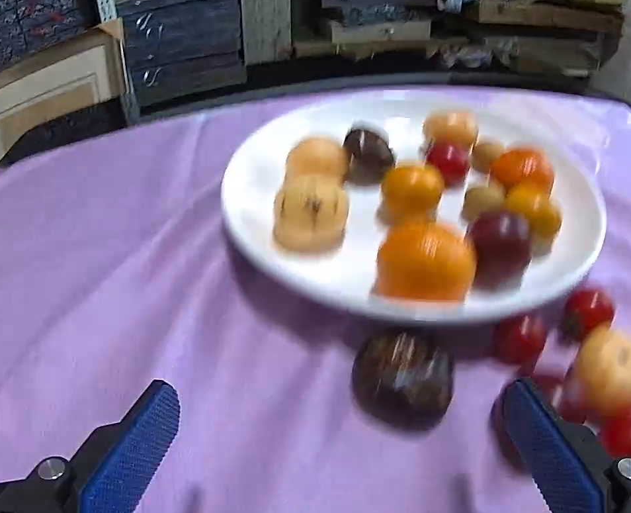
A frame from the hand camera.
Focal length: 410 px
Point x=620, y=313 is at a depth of 18.8cm.
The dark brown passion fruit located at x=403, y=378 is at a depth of 15.9cm.
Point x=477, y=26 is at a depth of 114.3cm.
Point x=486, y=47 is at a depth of 119.7cm.
